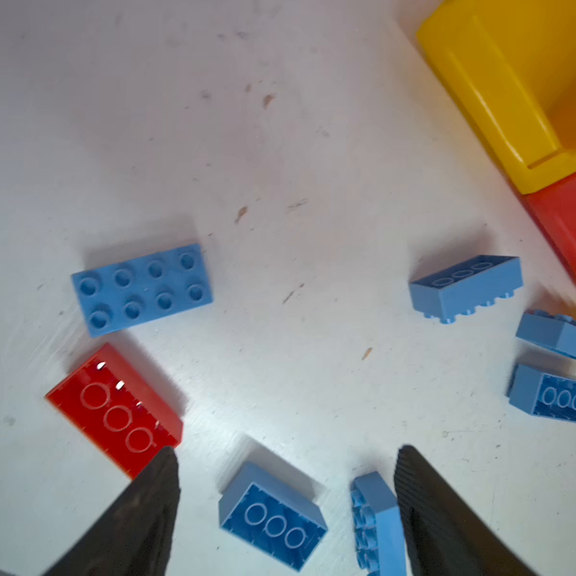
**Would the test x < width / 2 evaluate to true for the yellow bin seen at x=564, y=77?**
no

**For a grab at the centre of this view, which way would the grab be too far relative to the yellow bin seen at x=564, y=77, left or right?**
left

